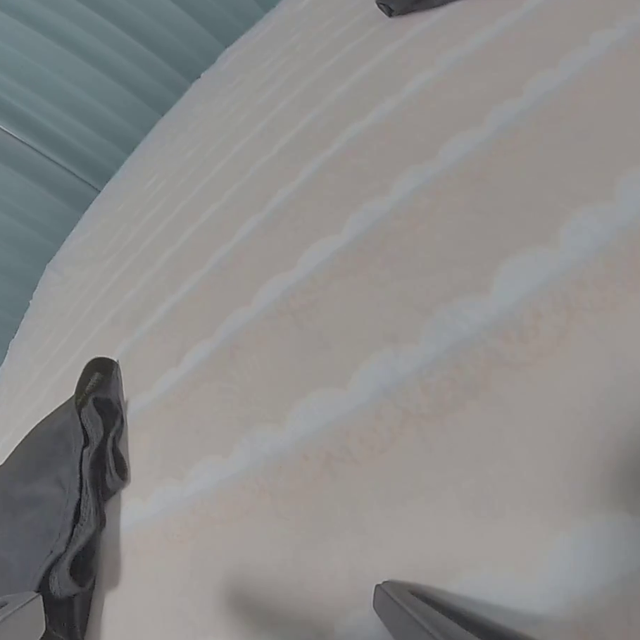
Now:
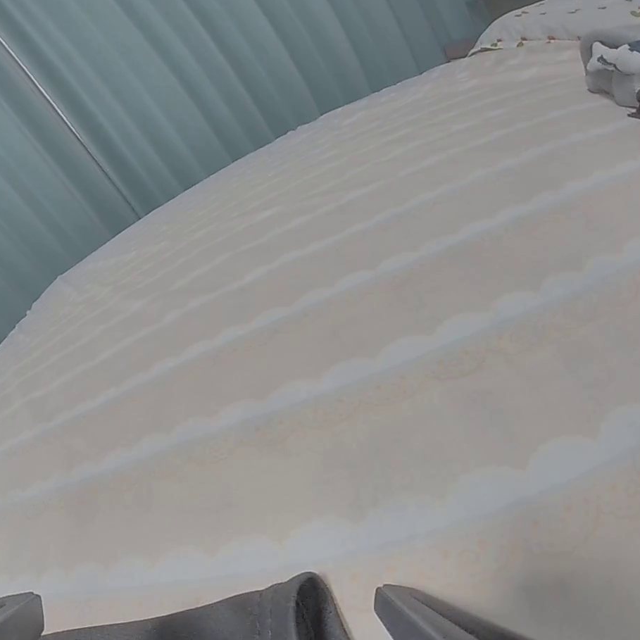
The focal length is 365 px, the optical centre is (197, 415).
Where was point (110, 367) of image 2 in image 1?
[71, 320]
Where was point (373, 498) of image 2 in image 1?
[132, 331]
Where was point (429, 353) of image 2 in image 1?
[166, 262]
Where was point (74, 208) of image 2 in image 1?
[44, 202]
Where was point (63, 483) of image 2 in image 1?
[50, 386]
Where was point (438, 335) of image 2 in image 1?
[172, 251]
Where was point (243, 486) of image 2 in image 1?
[103, 347]
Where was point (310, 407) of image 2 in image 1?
[127, 305]
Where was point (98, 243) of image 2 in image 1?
[75, 225]
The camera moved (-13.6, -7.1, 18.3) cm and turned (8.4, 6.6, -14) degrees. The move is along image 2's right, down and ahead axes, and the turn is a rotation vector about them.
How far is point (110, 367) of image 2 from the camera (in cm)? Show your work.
Match in image 1: (71, 320)
Lens distortion: too large to triangulate
Depth by eye ≈ 32.6 cm
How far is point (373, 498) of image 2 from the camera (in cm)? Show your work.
Match in image 1: (132, 331)
Lens distortion: too large to triangulate
Depth by eye ≈ 11.7 cm
